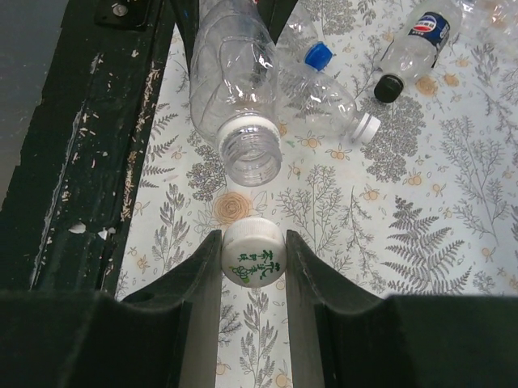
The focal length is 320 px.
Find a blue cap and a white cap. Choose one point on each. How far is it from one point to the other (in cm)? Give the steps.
Blue cap: at (319, 56), depth ~ 37.7 cm
White cap: at (254, 246), depth ~ 13.0 cm
Difference in the image plane ~ 20.2 cm
Depth difference = 37.7 - 13.0 = 24.7 cm
Total distance = sqrt(difference in the image plane**2 + depth difference**2) = sqrt(20.2**2 + 24.7**2) = 31.9 cm
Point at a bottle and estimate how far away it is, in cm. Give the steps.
Position in the image: (409, 58)
Edges: (396, 37), (434, 63)
Apparent span = sqrt((434 - 396)**2 + (63 - 37)**2) = 46 px
Actual span ~ 5.6 cm
Depth = focal length * actual span / apparent span = 320 * 5.6 / 46 = 39.0 cm
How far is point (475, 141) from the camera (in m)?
0.40
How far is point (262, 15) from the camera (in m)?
0.22
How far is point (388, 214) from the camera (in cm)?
36.3
